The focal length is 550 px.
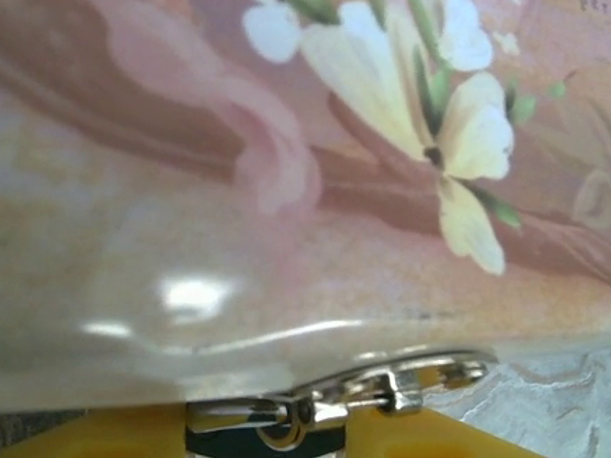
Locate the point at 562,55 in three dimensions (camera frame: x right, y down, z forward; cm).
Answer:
(3.4, -2.3, 7.6)

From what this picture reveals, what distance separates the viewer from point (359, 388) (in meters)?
0.066

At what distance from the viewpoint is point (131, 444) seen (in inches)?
2.76

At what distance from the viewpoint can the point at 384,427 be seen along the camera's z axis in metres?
0.076

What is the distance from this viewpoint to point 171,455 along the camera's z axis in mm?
68

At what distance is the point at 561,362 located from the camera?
0.207 metres

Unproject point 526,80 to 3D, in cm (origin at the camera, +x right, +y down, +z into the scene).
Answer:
(2.7, -1.8, 6.9)

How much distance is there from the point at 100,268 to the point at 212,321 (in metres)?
0.010

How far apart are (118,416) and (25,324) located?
4.2 cm

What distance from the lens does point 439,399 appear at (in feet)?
0.538

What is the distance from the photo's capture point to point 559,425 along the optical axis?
197 mm

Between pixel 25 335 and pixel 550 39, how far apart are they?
0.233 ft

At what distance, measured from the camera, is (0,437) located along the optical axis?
0.094m

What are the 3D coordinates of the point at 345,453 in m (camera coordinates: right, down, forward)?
(0.005, 0.030, 0.075)

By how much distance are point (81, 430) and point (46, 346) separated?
3.8 centimetres

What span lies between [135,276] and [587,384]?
0.215 metres

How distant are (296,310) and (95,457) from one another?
41mm

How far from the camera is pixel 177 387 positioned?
5.0 cm
